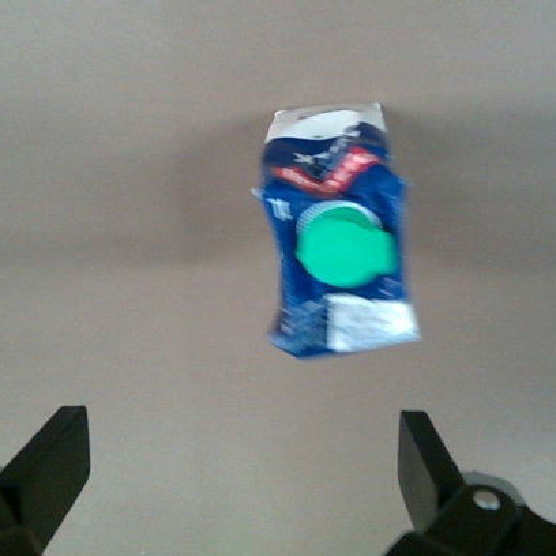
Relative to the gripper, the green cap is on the right.
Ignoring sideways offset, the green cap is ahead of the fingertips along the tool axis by 4.9 cm.
